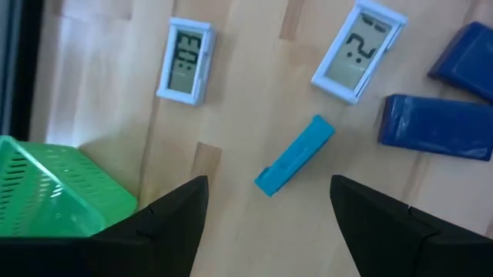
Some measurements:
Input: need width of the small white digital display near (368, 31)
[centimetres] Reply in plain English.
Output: It measures about 2.2 centimeters.
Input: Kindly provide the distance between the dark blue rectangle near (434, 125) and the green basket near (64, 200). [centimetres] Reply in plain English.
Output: I get 32.7 centimeters.
